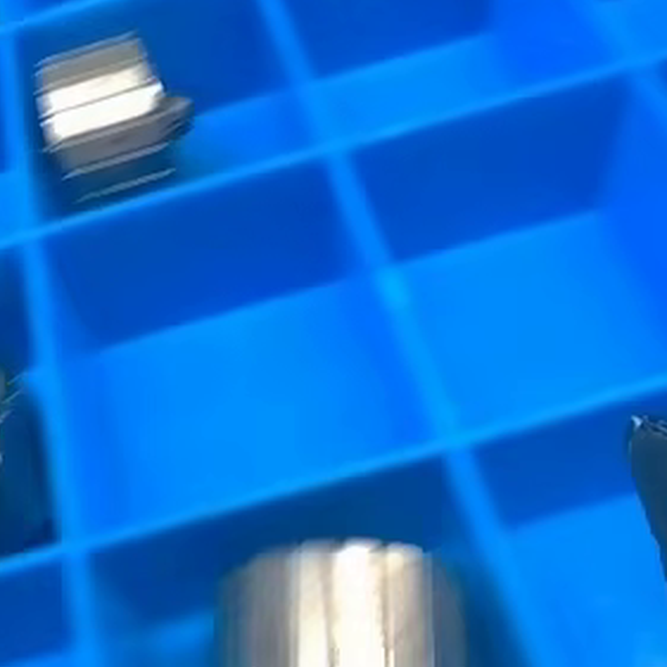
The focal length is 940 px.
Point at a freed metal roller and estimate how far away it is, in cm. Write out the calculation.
Location: (345, 639)
Opposite edges: (219, 662), (466, 662)
Apparent size = 466 − 219 = 247 px
Physical size ≈ 3.2 cm
Distance = focal length × physical size / apparent size = 940 × 3.2 / 247 = 12.2 cm
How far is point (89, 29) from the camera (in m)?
0.18
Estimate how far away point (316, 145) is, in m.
0.16
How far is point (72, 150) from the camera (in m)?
0.17
